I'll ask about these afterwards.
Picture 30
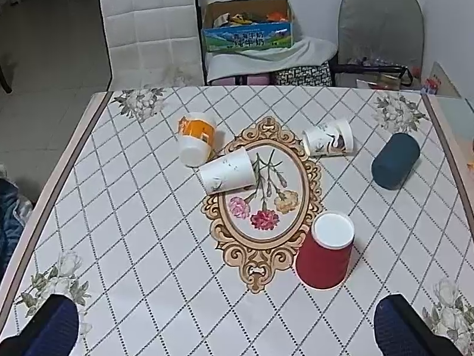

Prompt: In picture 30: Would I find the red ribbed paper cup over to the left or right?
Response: right

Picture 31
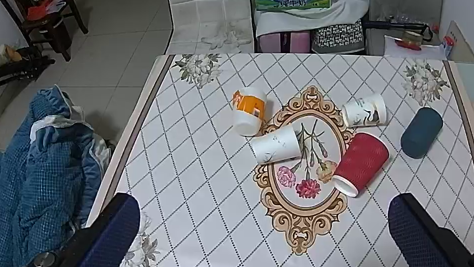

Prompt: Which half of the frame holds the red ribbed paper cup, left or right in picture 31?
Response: right

